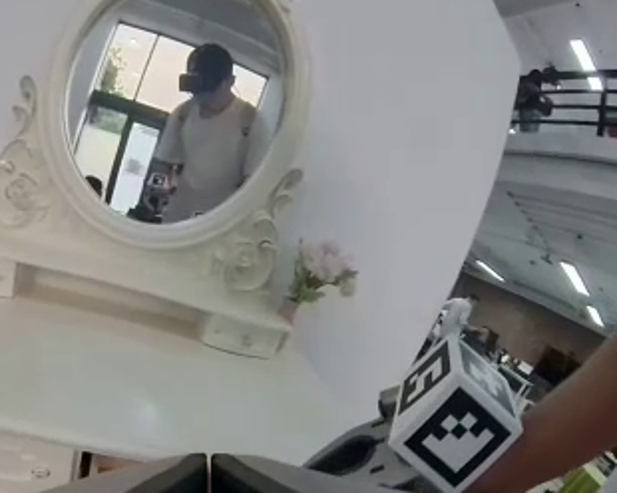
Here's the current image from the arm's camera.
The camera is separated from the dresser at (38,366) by 26.4 cm.
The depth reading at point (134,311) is 54.3 cm.
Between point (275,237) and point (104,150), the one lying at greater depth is point (275,237).
